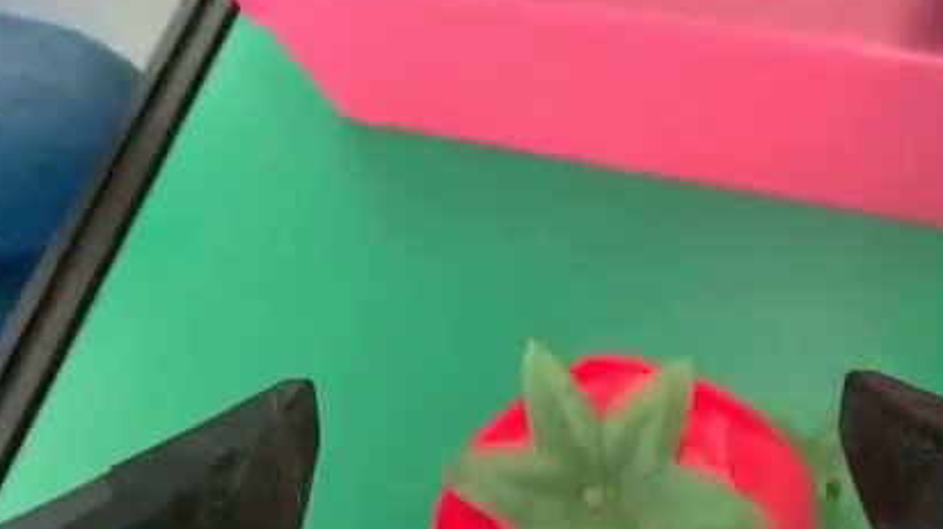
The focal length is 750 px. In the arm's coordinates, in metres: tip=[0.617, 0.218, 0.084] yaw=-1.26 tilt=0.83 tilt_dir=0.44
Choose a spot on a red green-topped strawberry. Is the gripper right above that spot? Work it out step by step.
Red green-topped strawberry: at (616, 527)
Where the gripper would land: (569, 433)
Gap right in the image: about 0.006 m
Gap up in the image: about -0.014 m
Image right, in the arm's axes = (cos(yaw), sin(yaw)) = (cos(-1.26), sin(-1.26)) = (0.306, -0.952)
Image up, in the arm's axes = (-sin(yaw), cos(yaw)) = (0.952, 0.306)
Move = gap right * image right + gap up * image up = 0.006 * (0.306, -0.952) + (-0.014) * (0.952, 0.306) = (-0.011, -0.010) m
Target = tip + move = (0.617, 0.218) + (-0.011, -0.010) = (0.606, 0.208) m
Length of the move = sqrt((-0.011)^2 + (-0.010)^2) = 0.015 m
Lined up (within 0.02 m)? 0.015 < 0.02, so yes
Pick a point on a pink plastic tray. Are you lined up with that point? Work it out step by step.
Pink plastic tray: at (726, 88)
Where the gripper would land: (569, 433)
Gap right in the image: about 0.034 m
Gap up in the image: about 0.074 m
Image right, in the arm's axes = (cos(yaw), sin(yaw)) = (cos(-1.26), sin(-1.26)) = (0.306, -0.952)
Image up, in the arm's axes = (-sin(yaw), cos(yaw)) = (0.952, 0.306)
Move = gap right * image right + gap up * image up = 0.034 * (0.306, -0.952) + 0.074 * (0.952, 0.306) = (0.081, -0.010) m
Target = tip + move = (0.617, 0.218) + (0.081, -0.010) = (0.698, 0.208) m
Length of the move = sqrt(0.081^2 + (-0.010)^2) = 0.082 m
Lined up (within 0.02 m)? 0.082 >= 0.02, so no
